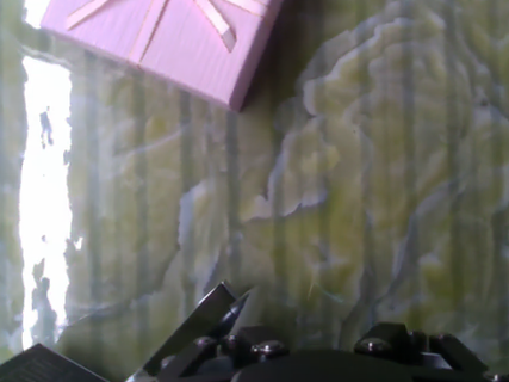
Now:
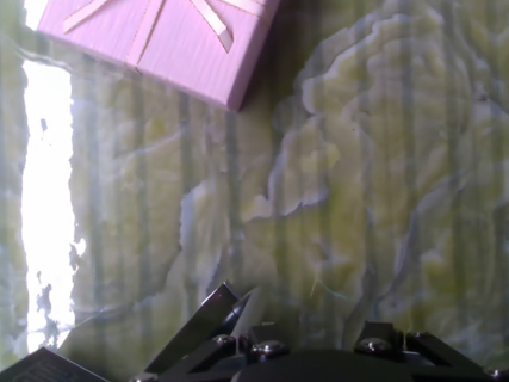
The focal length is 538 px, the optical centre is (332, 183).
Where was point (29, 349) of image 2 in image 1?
[24, 345]
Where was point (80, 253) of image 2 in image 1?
[77, 250]
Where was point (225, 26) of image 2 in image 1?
[229, 26]
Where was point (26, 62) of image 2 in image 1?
[26, 59]
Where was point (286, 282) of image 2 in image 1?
[284, 283]
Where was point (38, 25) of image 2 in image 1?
[41, 21]
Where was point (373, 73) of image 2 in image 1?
[375, 76]
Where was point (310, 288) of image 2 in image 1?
[308, 289]
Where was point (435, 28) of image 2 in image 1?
[437, 32]
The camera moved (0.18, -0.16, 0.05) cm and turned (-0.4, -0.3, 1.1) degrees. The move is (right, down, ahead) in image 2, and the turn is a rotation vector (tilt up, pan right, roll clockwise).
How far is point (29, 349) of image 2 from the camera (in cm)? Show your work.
In image 1: (24, 345)
Lens distortion: small
Without the rotation = (24, 345) rotated by (0.4, 0.3, -1.1) degrees = (31, 346)
Disparity in y = 346 - 349 = -3 px, too small to triangulate
Depth ≈ 47.0 cm
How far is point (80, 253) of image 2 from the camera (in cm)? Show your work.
In image 1: (77, 250)
Lens distortion: small
Without the rotation = (77, 250) rotated by (0.4, 0.3, -1.1) degrees = (82, 251)
Disparity in x = 82 - 80 = 2 px, too small to triangulate
Depth ≈ 47.4 cm
